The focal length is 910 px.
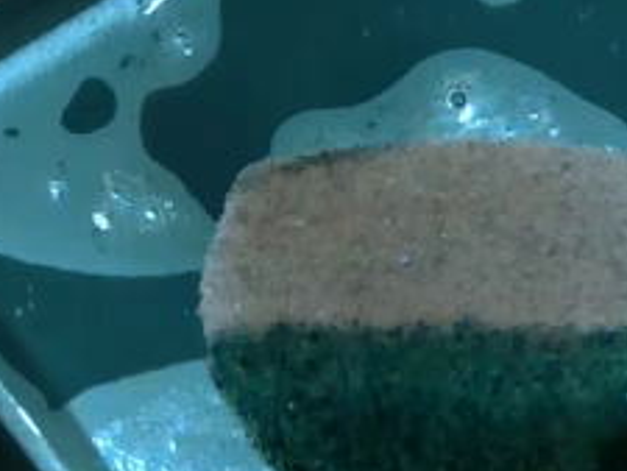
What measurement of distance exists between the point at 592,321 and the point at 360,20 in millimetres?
201

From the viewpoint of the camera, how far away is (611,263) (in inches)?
2.74

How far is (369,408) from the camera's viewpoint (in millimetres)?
71

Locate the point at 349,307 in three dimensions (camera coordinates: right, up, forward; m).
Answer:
(0.003, -0.006, 0.071)

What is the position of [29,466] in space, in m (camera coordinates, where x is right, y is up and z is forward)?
(-0.083, -0.070, 0.284)

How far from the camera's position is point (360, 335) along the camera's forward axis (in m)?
0.070

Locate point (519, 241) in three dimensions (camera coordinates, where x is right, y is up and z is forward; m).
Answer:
(0.016, 0.000, 0.071)

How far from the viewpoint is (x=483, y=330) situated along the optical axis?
68mm

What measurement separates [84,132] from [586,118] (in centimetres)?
14.1

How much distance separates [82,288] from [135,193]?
3.2 cm

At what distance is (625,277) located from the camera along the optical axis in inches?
2.72

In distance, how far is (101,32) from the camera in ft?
0.863

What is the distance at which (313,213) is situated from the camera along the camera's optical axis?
0.250ft

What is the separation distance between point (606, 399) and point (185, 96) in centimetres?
21.1

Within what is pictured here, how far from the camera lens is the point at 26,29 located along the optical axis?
0.258 metres

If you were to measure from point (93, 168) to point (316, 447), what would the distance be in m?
0.209

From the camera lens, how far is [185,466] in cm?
28.4

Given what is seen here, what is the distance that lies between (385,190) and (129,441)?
0.227 metres
